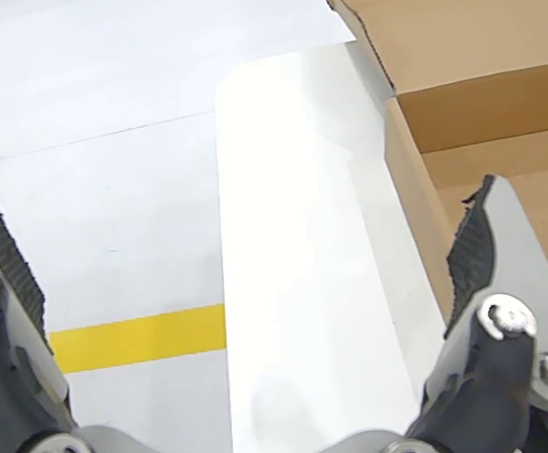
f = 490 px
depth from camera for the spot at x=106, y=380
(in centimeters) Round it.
Its depth is about 105cm.
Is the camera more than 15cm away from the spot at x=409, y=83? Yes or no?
yes
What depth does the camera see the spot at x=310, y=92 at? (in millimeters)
Its depth is about 461mm.
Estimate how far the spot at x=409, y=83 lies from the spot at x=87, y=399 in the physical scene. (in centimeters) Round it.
They're about 97cm apart.
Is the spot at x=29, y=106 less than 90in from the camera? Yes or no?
yes
